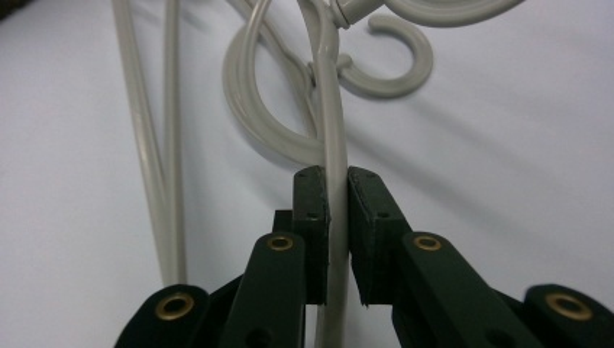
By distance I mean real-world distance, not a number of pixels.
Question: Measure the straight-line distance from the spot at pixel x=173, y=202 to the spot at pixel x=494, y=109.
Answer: 193 millimetres

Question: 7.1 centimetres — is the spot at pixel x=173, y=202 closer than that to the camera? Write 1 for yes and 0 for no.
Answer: 0

